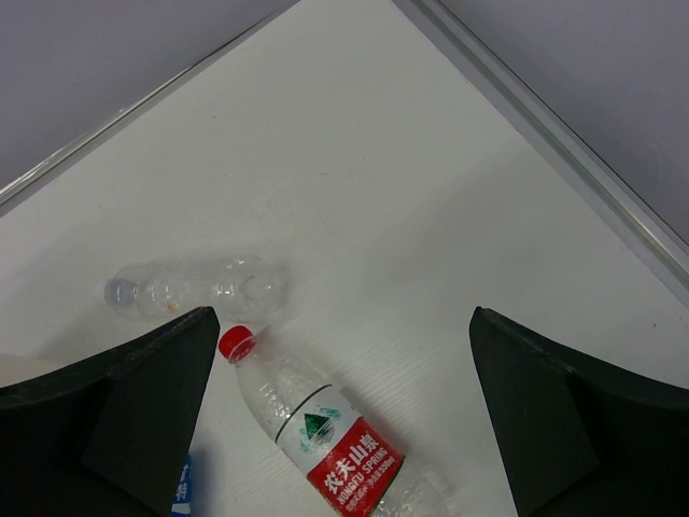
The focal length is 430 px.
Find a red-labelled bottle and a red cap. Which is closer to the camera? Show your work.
Red-labelled bottle: pixel (350, 463), depth ~ 29.9 cm
Red cap: pixel (238, 336), depth ~ 37.9 cm
Depths: 29.9 < 37.9
Closer to the camera: red-labelled bottle
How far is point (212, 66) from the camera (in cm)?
54.8
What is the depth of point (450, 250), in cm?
38.3
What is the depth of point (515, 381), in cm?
10.8
